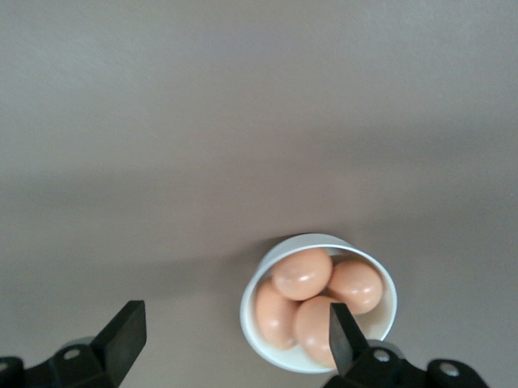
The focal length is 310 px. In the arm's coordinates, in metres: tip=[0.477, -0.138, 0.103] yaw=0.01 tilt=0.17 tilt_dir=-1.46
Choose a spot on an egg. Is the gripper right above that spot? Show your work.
Egg: pixel (301, 275)
Where the gripper would land: (244, 229)
Gap right in the picture ≈ 0.044 m
Gap up in the picture ≈ -0.021 m
Picture right, in the arm's axes = (cos(yaw), sin(yaw)) = (cos(0.01), sin(0.01)) = (1.000, 0.010)
Picture up, in the arm's axes = (-sin(yaw), cos(yaw)) = (-0.010, 1.000)
Move = gap right × picture right + gap up × picture up = 0.044 × (1.000, 0.010) + (-0.021) × (-0.010, 1.000) = (0.044, -0.021) m
Goal = tip + move = (0.477, -0.138) + (0.044, -0.021) = (0.521, -0.159) m
Distance to move = √(0.044² + (-0.021)²) = 0.049 m
Lined up (within 0.02 m)? 0.049 ≥ 0.02, so no
